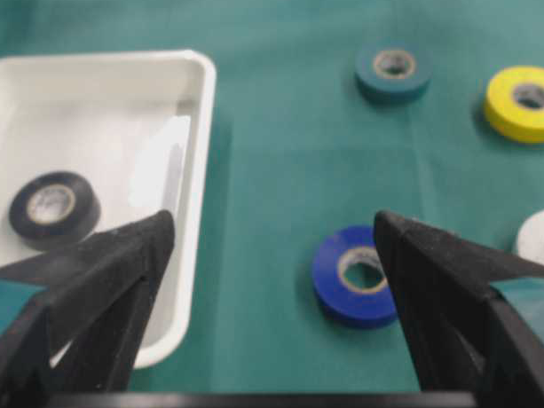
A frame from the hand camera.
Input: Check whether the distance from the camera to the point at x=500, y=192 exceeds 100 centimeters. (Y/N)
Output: N.
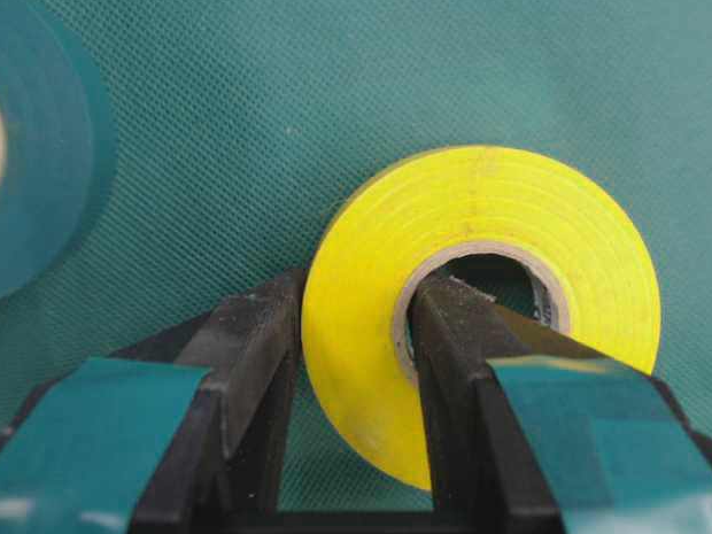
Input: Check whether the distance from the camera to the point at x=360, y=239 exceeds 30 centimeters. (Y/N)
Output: N.
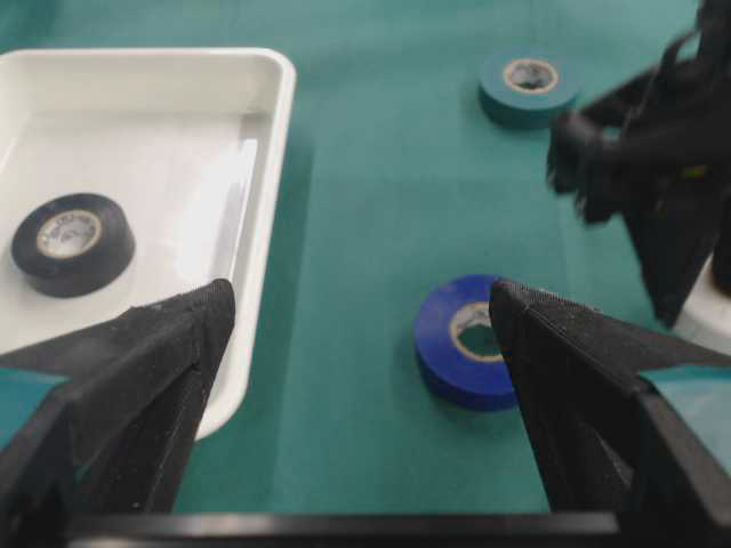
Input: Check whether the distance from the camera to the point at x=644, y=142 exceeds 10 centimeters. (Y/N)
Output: Y.
